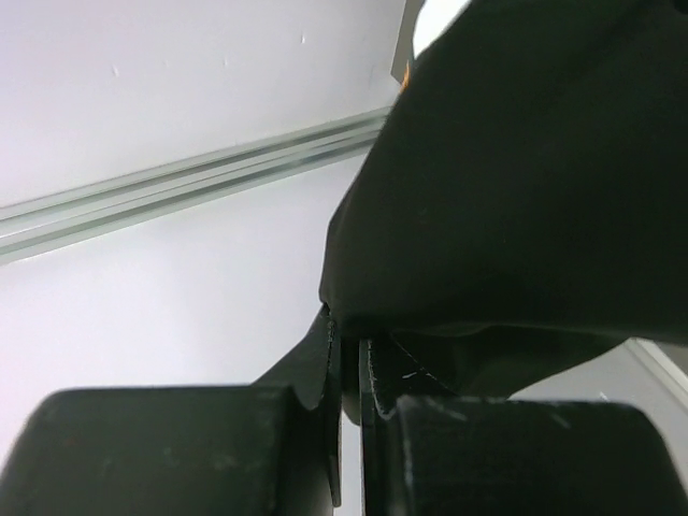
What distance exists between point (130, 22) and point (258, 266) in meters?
0.195

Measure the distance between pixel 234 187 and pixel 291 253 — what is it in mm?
89

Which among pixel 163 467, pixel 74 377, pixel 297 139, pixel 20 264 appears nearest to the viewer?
pixel 163 467

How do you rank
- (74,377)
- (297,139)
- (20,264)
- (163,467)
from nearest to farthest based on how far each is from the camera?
(163,467) < (74,377) < (20,264) < (297,139)

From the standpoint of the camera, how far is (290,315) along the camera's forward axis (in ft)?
1.103

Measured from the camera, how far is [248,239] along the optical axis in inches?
14.64

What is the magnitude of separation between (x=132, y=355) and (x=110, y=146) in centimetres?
16.6

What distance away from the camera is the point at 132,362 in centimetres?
29.9

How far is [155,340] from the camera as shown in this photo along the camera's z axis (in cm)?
31.0

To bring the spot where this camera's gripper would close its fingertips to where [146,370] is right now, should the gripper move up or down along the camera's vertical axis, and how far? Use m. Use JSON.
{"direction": "down", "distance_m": 0.061}

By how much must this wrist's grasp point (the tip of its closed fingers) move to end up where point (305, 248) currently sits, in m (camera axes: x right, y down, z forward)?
(-0.040, -0.028, 0.224)

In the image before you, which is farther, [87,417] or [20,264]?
[20,264]

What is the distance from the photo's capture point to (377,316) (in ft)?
0.399

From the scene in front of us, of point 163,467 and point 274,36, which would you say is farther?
point 274,36

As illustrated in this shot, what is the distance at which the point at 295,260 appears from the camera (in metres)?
0.365

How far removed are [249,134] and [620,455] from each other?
40.2 centimetres

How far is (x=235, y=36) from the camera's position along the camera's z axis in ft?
1.043

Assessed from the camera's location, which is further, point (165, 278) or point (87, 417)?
point (165, 278)

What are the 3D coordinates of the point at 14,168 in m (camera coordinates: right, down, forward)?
(-0.248, -0.067, 0.307)

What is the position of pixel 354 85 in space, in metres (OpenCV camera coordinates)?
(0.005, -0.171, 0.414)

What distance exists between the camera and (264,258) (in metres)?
0.363

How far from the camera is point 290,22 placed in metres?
0.332

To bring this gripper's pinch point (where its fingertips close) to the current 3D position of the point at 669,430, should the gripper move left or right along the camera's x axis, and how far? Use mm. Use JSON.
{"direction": "right", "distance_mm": 228}

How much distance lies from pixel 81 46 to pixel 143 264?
0.529ft

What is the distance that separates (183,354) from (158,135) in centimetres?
18.1

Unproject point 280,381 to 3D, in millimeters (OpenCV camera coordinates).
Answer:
(-13, 24, 81)

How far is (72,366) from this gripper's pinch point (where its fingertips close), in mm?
249
